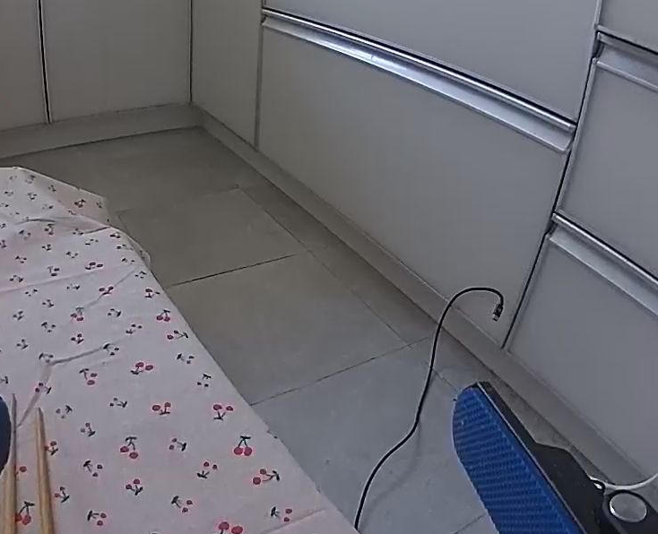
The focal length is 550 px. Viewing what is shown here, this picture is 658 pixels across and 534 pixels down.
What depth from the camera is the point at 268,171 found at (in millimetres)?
1268

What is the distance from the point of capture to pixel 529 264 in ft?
2.19

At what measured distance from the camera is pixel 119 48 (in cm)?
125.0

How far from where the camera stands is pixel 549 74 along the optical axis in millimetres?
568

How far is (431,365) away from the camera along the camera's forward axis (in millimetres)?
823

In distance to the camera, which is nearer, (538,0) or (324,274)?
(538,0)

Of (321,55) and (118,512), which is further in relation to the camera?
(321,55)

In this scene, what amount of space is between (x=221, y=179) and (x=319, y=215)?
284mm

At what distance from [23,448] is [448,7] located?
678mm

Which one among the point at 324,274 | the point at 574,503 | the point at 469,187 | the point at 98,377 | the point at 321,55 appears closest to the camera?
the point at 574,503

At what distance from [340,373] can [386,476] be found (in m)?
0.19

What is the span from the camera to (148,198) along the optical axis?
1154 millimetres

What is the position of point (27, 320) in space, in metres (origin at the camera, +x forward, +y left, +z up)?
(0.417, 0.253, -0.048)

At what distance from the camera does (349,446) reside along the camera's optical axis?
2.226ft

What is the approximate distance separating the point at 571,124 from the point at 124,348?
1.681 ft

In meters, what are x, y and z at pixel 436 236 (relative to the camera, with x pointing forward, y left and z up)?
(0.807, -0.159, 0.043)

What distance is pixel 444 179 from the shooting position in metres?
0.76

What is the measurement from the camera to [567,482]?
82 millimetres

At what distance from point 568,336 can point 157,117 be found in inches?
47.43

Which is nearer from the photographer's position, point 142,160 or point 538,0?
point 538,0

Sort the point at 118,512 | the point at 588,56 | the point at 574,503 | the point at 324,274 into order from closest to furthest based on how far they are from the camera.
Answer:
the point at 574,503
the point at 118,512
the point at 588,56
the point at 324,274

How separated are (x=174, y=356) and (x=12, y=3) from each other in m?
1.10

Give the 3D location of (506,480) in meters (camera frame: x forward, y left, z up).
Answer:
(0.093, -0.034, -0.039)
